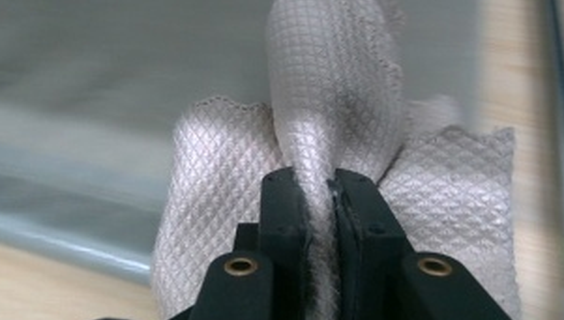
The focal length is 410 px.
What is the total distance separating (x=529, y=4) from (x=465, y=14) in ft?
0.103

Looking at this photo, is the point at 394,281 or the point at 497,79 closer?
the point at 394,281

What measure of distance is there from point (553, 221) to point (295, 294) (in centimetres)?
10.2

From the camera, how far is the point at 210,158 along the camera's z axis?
11.5 cm

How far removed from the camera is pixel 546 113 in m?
0.157

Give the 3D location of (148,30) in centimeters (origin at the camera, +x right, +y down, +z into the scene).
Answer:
(-6.6, -6.4, 20.5)

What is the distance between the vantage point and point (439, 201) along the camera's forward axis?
10.0 centimetres

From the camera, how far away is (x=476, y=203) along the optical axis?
0.324 feet

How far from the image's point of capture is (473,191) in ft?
0.329

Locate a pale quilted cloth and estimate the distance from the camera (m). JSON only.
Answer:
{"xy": [330, 92], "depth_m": 0.107}

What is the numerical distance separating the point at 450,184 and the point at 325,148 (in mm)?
33

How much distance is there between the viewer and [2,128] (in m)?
0.167

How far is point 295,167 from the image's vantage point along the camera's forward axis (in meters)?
0.101

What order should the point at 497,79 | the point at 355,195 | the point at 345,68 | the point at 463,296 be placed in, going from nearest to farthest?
1. the point at 463,296
2. the point at 355,195
3. the point at 345,68
4. the point at 497,79

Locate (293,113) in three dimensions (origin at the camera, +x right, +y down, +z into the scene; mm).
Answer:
(3, -12, 107)

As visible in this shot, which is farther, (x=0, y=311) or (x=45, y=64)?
(x=45, y=64)

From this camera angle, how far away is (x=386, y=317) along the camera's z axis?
71 millimetres

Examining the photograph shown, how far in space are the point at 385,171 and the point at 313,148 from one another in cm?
2.6
